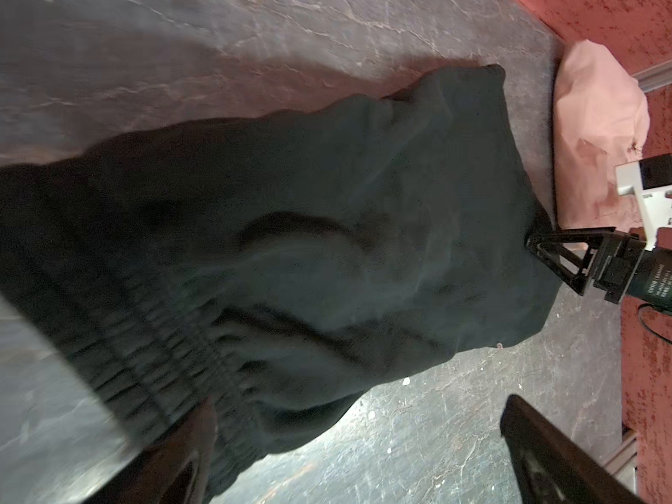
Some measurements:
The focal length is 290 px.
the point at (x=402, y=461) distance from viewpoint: 0.296 metres
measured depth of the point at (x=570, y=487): 0.062 metres
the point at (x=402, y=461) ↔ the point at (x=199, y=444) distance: 0.277 metres
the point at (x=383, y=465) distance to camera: 0.285 metres
